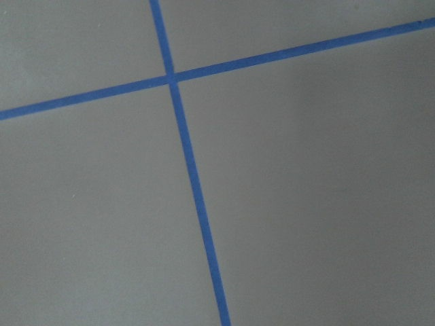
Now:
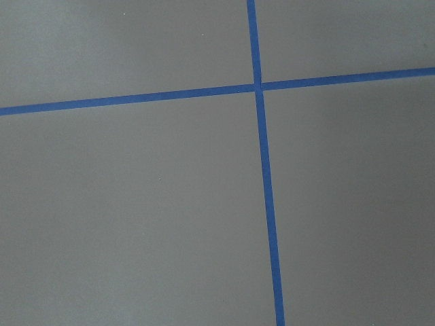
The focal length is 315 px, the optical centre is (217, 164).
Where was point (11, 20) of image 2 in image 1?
out of view
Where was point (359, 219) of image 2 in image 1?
[303, 216]
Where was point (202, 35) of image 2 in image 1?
[98, 25]
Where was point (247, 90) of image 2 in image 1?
[158, 84]
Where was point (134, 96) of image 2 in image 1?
[27, 106]
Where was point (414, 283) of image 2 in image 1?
[370, 278]
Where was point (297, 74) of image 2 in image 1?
[214, 58]
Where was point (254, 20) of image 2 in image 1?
[156, 0]
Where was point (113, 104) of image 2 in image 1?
[5, 120]
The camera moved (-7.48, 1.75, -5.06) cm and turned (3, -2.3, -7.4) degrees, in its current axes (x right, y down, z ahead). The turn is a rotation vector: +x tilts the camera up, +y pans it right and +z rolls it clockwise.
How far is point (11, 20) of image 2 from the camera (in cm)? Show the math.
Same point in image 1: out of view, so can't triangulate
Depth by eye ≈ 40.5 cm
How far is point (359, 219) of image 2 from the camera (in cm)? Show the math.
Same point in image 1: (303, 216)
Lens distortion: small
Without the rotation = (303, 216) rotated by (-3, 2.3, 7.4) degrees = (309, 246)
Parallax in x = 309 − 359 = -50 px
Pixels from centre = 309 − 217 = 92 px
Depth = (focal length × move right − pixels from centre × move ahead) / parallax = (315 × (-7.48) − 92 × (-5.06)) / (-50) = (-2356.2 − (-465.52)) / (-50) = -1890.68 / (-50) = 37.8 cm
